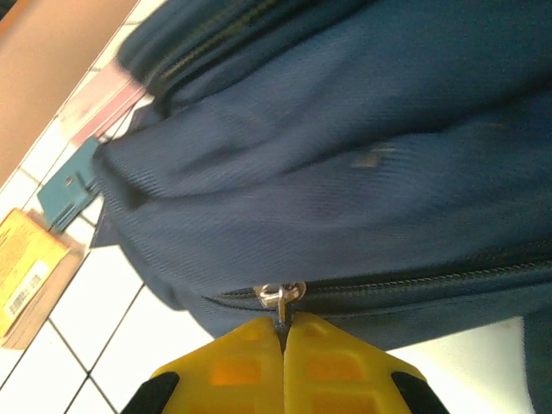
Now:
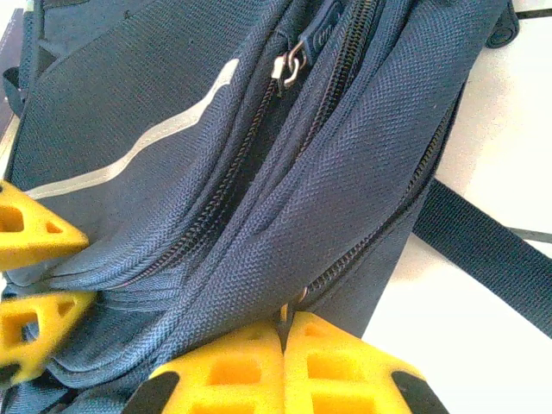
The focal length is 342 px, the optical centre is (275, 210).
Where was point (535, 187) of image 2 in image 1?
out of view
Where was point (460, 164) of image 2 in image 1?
out of view
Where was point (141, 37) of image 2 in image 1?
out of view
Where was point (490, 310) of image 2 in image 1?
out of view
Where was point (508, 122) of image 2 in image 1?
out of view
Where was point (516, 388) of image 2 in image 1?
out of view
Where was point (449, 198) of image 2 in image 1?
out of view
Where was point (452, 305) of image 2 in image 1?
out of view
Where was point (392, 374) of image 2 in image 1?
on the gripper
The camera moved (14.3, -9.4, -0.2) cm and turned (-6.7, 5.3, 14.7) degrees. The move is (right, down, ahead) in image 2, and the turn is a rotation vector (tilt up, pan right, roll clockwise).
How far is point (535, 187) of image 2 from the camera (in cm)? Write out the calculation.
Match in image 1: out of view, so can't triangulate
Estimated depth ≈ 13.9 cm
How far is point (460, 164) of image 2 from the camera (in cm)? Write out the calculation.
Match in image 1: out of view, so can't triangulate
Estimated depth ≈ 15.3 cm
